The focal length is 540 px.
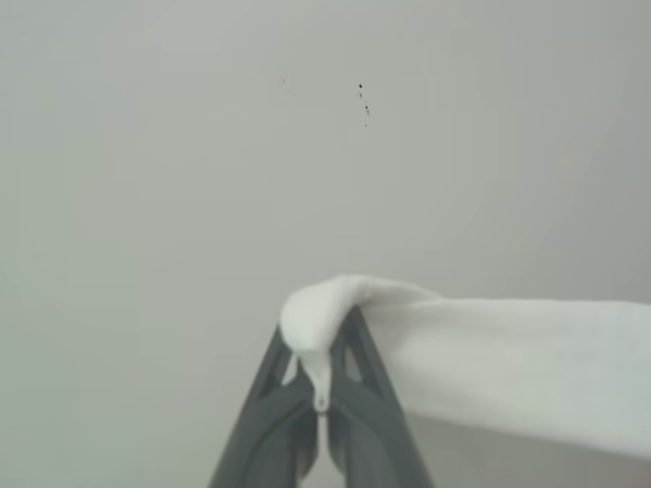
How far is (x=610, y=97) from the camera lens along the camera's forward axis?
2.144 ft

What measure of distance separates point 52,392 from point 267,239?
310 mm

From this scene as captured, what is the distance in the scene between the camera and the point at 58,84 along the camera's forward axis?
22.98 inches

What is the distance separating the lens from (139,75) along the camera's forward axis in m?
0.593

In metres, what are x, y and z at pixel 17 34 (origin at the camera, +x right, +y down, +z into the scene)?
(-0.322, -0.220, 0.573)

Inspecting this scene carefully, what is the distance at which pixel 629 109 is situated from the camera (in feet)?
2.160

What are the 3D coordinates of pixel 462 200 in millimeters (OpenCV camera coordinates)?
(167, -52, 649)

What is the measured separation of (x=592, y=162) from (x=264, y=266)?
16.88 inches

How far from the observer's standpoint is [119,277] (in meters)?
0.614

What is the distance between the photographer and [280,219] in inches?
24.71

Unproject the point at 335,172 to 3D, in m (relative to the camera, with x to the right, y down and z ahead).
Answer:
(0.011, -0.083, 0.628)

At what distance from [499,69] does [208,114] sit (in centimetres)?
34.3

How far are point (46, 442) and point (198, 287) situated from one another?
0.861 feet

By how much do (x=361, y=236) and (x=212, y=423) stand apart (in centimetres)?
29.3

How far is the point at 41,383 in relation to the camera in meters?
0.617

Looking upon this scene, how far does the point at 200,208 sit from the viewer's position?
61.6 centimetres

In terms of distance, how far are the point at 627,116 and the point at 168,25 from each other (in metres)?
0.556

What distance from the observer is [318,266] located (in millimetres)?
636
